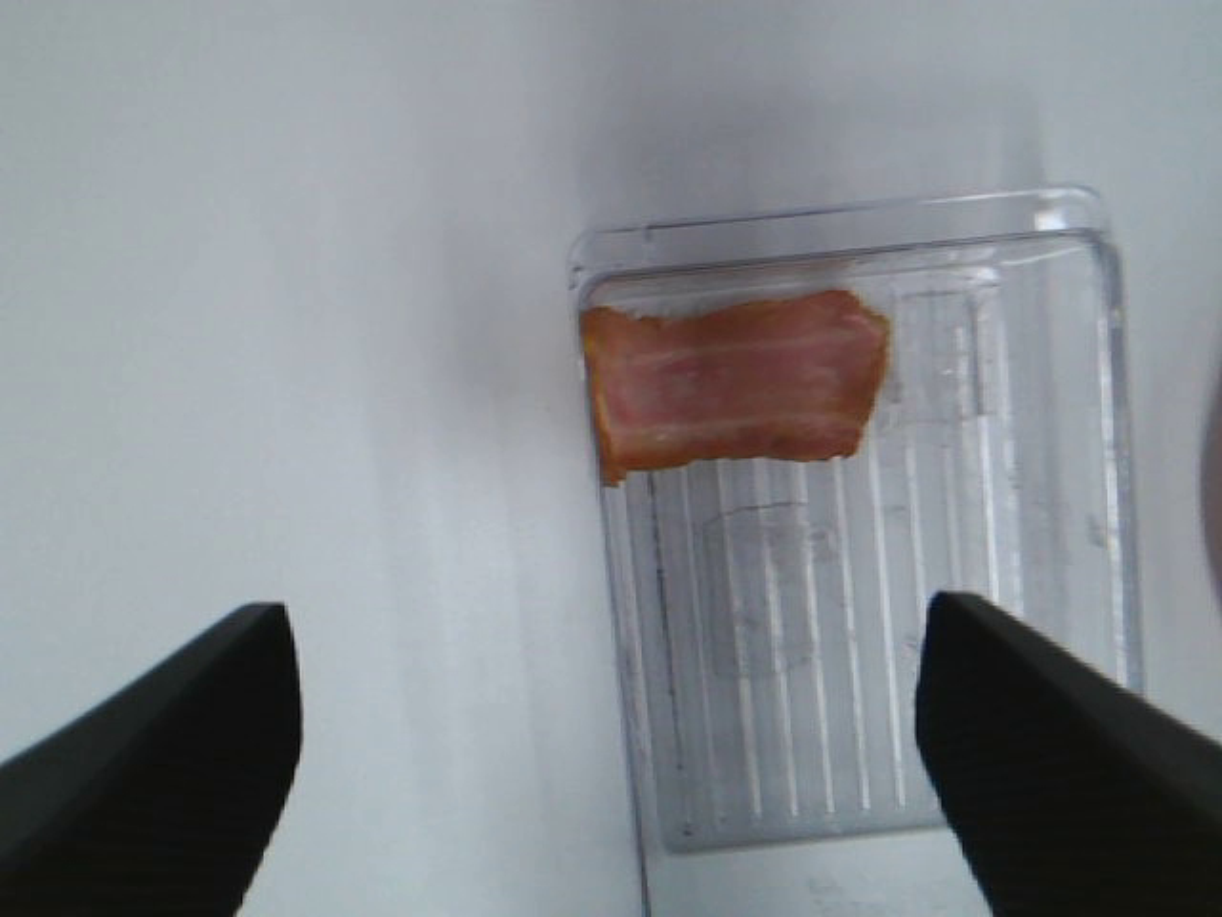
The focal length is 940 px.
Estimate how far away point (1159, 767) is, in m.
0.079
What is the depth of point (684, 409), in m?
0.270
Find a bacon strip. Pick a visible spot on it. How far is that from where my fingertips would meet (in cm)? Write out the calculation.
Where the fingertips would meet: at (606, 664), depth ≈ 12.1 cm
Bacon strip: at (770, 377), depth ≈ 27.3 cm
Forward = object depth − fingertip depth = 27.3 − 12.1 = 15.2 cm
Right of the fingertips ≈ 4.7 cm
Down from the fingertips ≈ -4.3 cm
Distance = √(forward² + right² + down²) = √(15.2² + 4.7² + (-4.3)²) = 16.5 cm
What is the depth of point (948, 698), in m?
0.113
